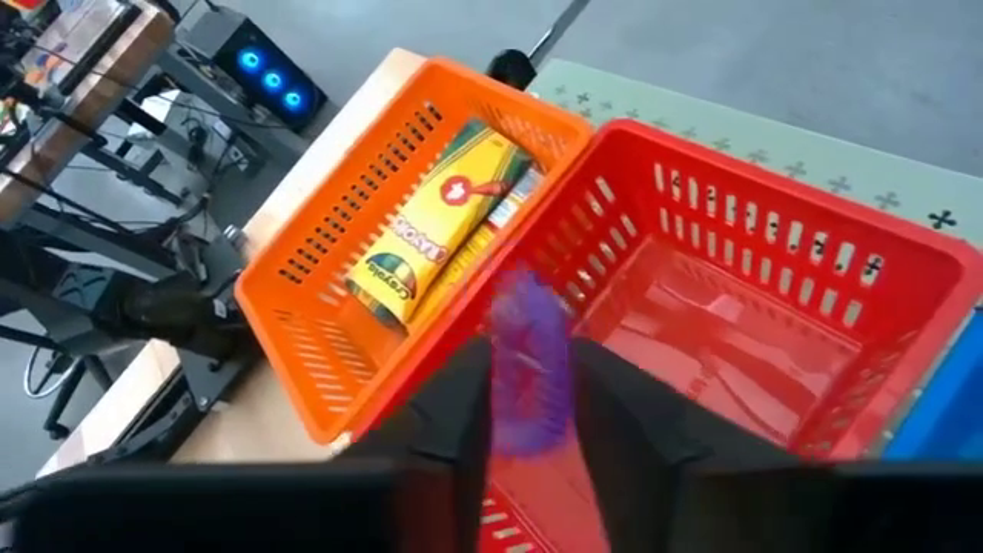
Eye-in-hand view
<question>Is the red basket seen at (799, 307) inside the sphere of radius 28 cm centered on the gripper fingertips? Answer yes or no.</question>
<answer>yes</answer>
<question>Reply with right or left: which side of the orange basket seen at (330, 261) is the red basket seen at (799, 307) on in the image?</question>
<answer>right</answer>
<question>Does the red basket seen at (799, 307) lie closer to the camera than the orange basket seen at (330, 261), or farther from it?</question>
<answer>closer</answer>
